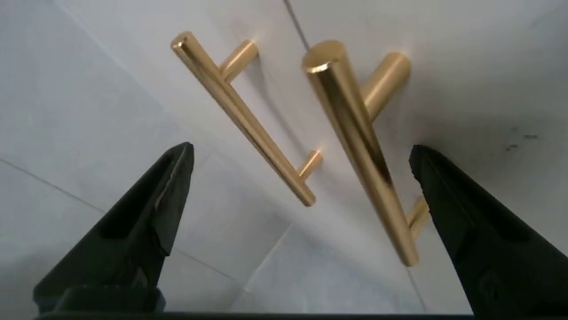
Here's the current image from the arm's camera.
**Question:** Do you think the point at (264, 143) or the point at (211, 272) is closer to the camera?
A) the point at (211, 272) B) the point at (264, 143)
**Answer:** B

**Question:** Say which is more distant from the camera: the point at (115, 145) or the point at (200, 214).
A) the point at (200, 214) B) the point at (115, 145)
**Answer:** A

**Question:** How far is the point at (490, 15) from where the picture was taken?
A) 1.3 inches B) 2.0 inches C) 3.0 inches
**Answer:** C

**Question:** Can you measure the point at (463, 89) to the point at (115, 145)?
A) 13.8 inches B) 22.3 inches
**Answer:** B

